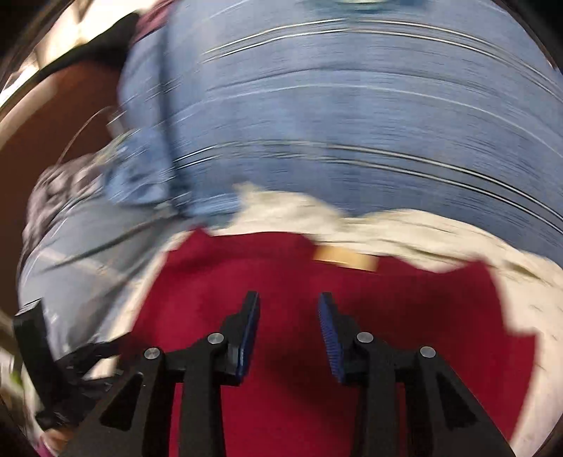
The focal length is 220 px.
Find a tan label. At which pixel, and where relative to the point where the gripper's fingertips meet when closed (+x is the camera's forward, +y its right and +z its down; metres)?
(347, 258), offset (0.077, 0.060, -0.018)

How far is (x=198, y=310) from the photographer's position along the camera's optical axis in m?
0.193

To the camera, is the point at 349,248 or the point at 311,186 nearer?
the point at 349,248

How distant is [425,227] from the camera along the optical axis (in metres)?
0.198

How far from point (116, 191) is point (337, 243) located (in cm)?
40.1

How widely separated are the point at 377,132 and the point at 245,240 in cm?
18.7

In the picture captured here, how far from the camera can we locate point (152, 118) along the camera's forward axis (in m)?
0.298

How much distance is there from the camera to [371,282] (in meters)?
0.185

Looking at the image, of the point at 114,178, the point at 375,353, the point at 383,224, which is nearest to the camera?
the point at 375,353

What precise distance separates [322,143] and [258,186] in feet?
0.355

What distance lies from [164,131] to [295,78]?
0.833 feet

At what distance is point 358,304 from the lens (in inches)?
6.78

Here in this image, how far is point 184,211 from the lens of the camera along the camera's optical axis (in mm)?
395

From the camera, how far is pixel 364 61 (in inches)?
6.12

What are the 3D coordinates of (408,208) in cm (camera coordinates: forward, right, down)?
(21.3, 13.8, -3.6)

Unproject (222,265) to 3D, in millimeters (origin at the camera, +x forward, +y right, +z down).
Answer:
(227, -67, 28)

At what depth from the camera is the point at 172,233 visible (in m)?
0.368

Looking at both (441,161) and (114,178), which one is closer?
(441,161)
